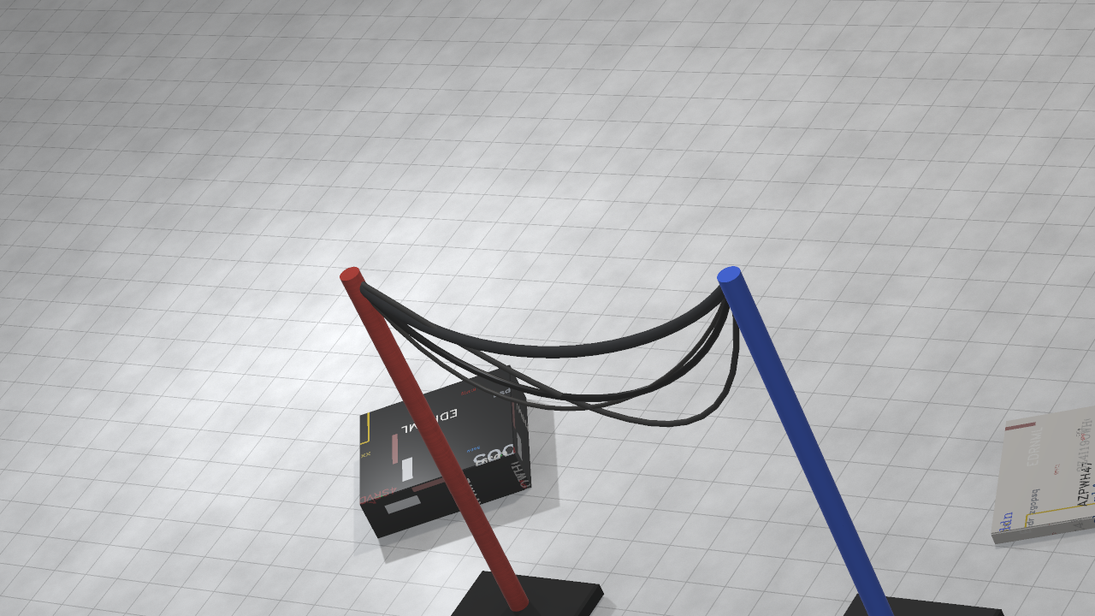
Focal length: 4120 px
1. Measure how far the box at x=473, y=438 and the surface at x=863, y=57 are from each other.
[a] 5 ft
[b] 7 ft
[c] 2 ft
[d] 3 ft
c
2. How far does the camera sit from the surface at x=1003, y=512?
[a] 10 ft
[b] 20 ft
a
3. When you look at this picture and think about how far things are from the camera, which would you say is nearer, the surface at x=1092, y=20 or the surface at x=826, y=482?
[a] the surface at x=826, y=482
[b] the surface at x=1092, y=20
a
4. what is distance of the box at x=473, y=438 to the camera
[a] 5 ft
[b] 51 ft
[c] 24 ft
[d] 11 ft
d
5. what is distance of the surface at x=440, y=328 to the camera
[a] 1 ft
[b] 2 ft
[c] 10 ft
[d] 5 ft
c
